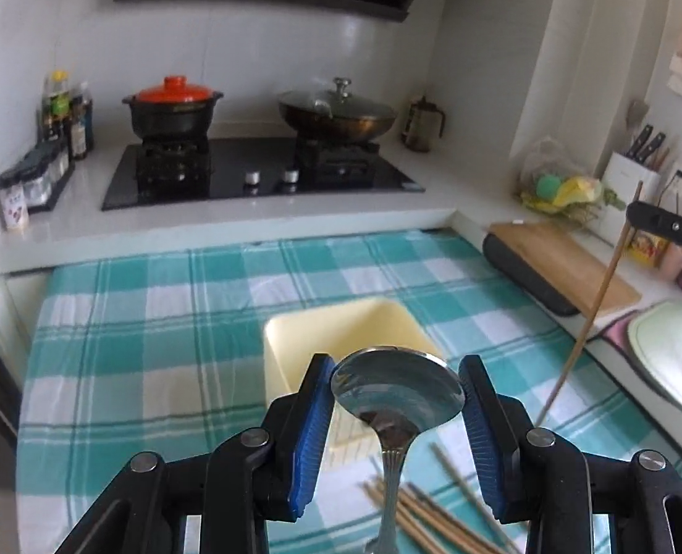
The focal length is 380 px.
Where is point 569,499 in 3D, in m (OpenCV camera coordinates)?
(0.040, 0.042, 0.052)

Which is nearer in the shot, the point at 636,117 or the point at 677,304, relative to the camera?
the point at 677,304

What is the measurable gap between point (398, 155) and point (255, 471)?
46.01 inches

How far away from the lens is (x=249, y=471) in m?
0.069

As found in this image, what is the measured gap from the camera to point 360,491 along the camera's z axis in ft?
1.169

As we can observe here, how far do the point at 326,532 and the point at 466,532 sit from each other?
14.4cm

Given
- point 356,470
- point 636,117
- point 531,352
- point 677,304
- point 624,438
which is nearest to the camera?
point 356,470

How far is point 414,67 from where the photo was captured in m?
1.179

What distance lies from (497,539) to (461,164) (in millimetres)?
1051

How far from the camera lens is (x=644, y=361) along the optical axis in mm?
448

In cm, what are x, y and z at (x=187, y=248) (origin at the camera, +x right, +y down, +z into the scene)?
(-27.9, -4.9, 65.1)

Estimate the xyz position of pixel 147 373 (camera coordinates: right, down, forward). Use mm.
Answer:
(-252, 124, 437)

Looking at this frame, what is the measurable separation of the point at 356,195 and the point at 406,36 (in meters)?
0.713

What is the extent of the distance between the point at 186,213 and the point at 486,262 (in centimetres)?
62.3

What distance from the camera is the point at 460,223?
0.842 m

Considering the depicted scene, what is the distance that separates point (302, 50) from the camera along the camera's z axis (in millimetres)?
1028

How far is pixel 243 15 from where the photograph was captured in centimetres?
89.5

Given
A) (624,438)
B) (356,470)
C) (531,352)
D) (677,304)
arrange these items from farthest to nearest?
(677,304), (531,352), (624,438), (356,470)

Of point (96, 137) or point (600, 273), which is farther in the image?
point (96, 137)

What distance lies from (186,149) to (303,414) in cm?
85.1

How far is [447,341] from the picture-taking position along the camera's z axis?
0.565 m

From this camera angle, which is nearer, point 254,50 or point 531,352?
point 531,352

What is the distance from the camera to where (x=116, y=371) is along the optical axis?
0.429 m
